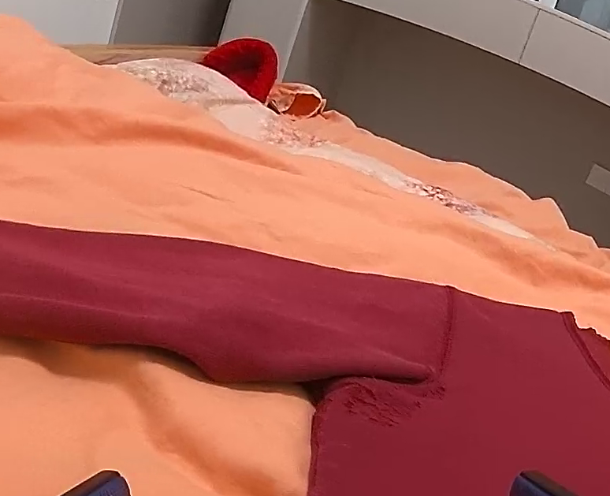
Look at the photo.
0.8 meters — is the spot at pixel (237, 279) closer than that to the camera? Yes or no? Yes
depth from camera for the spot at pixel (509, 95)
Use metres. About 2.121 meters
Going by depth from the camera, is the spot at pixel (148, 461) the nearer one relative to the spot at pixel (443, 57)? Yes or no? Yes
